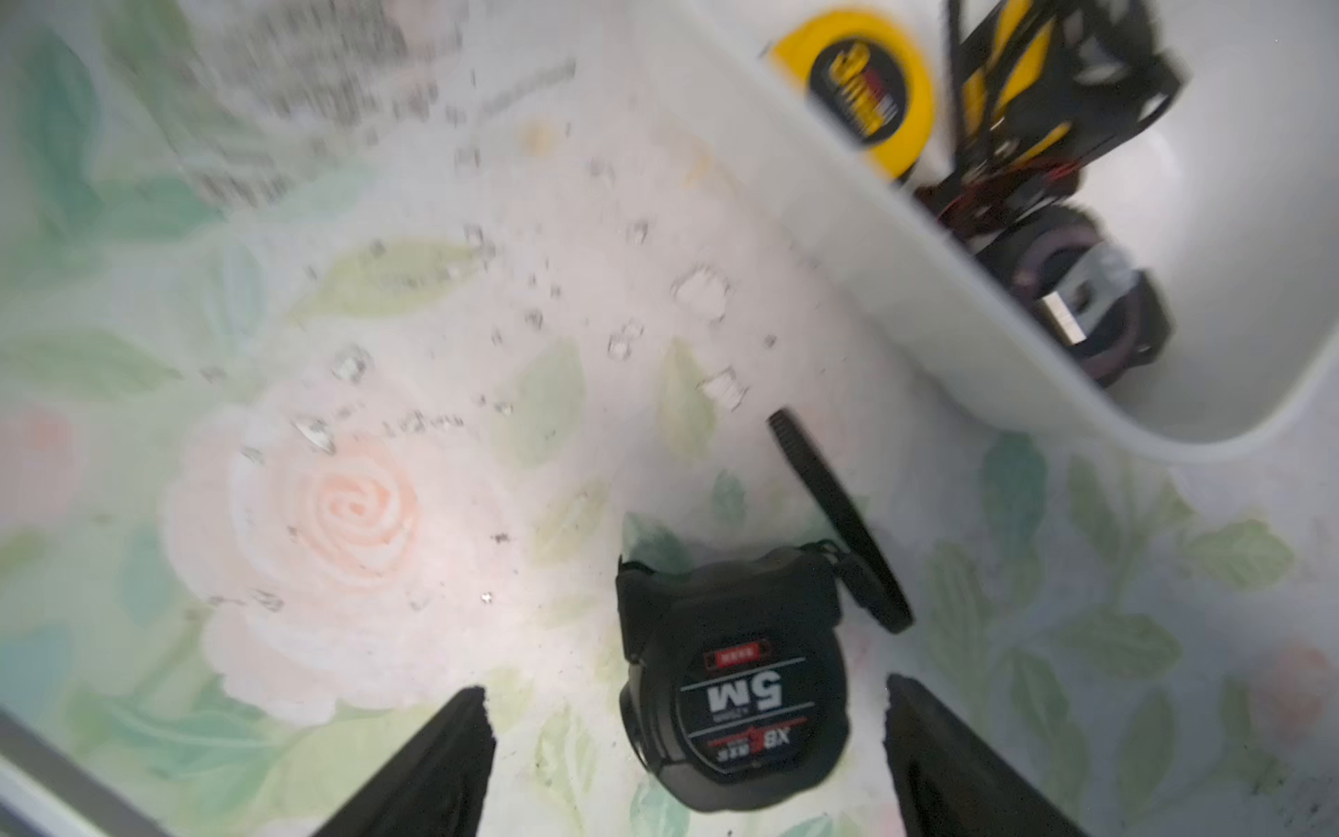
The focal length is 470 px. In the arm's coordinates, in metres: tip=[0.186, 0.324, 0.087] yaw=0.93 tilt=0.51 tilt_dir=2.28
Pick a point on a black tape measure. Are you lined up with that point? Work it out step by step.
Black tape measure: at (734, 697)
Going straight down, the gripper lands at: (661, 627)
Offset right in the picture ≈ 0.021 m
Offset up in the picture ≈ -0.018 m
Picture right, in the arm's axes = (cos(yaw), sin(yaw)) = (cos(0.93), sin(0.93)) = (0.598, 0.802)
Picture up, in the arm's axes = (-sin(yaw), cos(yaw)) = (-0.802, 0.598)
Move = offset right · picture right + offset up · picture up = 0.021 · (0.598, 0.802) + (-0.018) · (-0.802, 0.598) = (0.027, 0.006) m
Goal = tip + move = (0.186, 0.324) + (0.027, 0.006) = (0.213, 0.330) m
Distance to move = √(0.027² + 0.006²) = 0.028 m
Lined up (within 0.02 m)? 0.028 ≥ 0.02, so no
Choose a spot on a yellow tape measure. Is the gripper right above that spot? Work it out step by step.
Yellow tape measure: at (855, 93)
Going straight down, the gripper lands at: (661, 627)
Offset right in the picture ≈ 0.064 m
Offset up in the picture ≈ 0.159 m
Picture right, in the arm's axes = (cos(yaw), sin(yaw)) = (cos(0.93), sin(0.93)) = (0.598, 0.802)
Picture up, in the arm's axes = (-sin(yaw), cos(yaw)) = (-0.802, 0.598)
Move = offset right · picture right + offset up · picture up = 0.064 · (0.598, 0.802) + 0.159 · (-0.802, 0.598) = (-0.089, 0.146) m
Goal = tip + move = (0.186, 0.324) + (-0.089, 0.146) = (0.097, 0.470) m
Distance to move = √((-0.089)² + 0.146²) = 0.171 m
Lined up (within 0.02 m)? 0.171 ≥ 0.02, so no
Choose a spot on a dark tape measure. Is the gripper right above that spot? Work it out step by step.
Dark tape measure: at (1072, 304)
Going straight down, the gripper lands at: (661, 627)
Offset right in the picture ≈ 0.135 m
Offset up in the picture ≈ 0.093 m
Picture right, in the arm's axes = (cos(yaw), sin(yaw)) = (cos(0.93), sin(0.93)) = (0.598, 0.802)
Picture up, in the arm's axes = (-sin(yaw), cos(yaw)) = (-0.802, 0.598)
Move = offset right · picture right + offset up · picture up = 0.135 · (0.598, 0.802) + 0.093 · (-0.802, 0.598) = (0.006, 0.164) m
Goal = tip + move = (0.186, 0.324) + (0.006, 0.164) = (0.192, 0.488) m
Distance to move = √(0.006² + 0.164²) = 0.164 m
Lined up (within 0.02 m)? 0.164 ≥ 0.02, so no
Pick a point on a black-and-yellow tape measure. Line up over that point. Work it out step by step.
Black-and-yellow tape measure: at (1043, 73)
Going straight down, the gripper lands at: (661, 627)
Offset right in the picture ≈ 0.128 m
Offset up in the picture ≈ 0.168 m
Picture right, in the arm's axes = (cos(yaw), sin(yaw)) = (cos(0.93), sin(0.93)) = (0.598, 0.802)
Picture up, in the arm's axes = (-sin(yaw), cos(yaw)) = (-0.802, 0.598)
Move = offset right · picture right + offset up · picture up = 0.128 · (0.598, 0.802) + 0.168 · (-0.802, 0.598) = (-0.058, 0.203) m
Goal = tip + move = (0.186, 0.324) + (-0.058, 0.203) = (0.128, 0.527) m
Distance to move = √((-0.058)² + 0.203²) = 0.211 m
Lined up before moving (within 0.02 m)? 0.211 ≥ 0.02, so no
